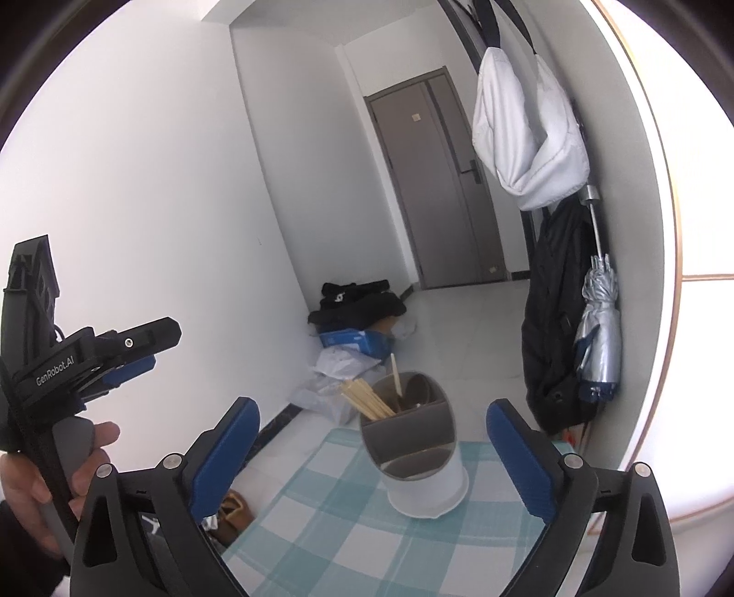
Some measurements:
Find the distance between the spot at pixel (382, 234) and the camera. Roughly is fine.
The camera is 2.3 m from the spot at pixel (382, 234).
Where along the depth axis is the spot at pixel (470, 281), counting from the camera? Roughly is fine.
It's 2.5 m away.
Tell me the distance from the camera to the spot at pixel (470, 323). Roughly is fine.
Close to 1.8 m.
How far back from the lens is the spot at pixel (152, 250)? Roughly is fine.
Around 0.8 m.
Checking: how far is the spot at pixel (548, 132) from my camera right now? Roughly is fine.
It's roughly 0.3 m from the lens.
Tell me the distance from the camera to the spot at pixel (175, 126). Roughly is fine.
0.8 m or so.
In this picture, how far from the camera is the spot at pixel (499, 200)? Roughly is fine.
Roughly 2.0 m from the viewpoint.
